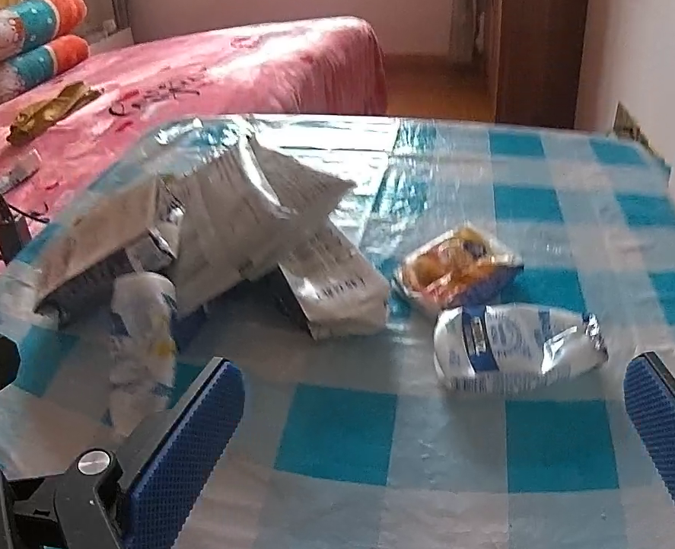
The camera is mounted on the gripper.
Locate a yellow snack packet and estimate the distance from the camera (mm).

(460, 266), 297 millimeters

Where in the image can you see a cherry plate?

no cherry plate in this image

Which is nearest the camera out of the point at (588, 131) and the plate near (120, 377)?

not in the image

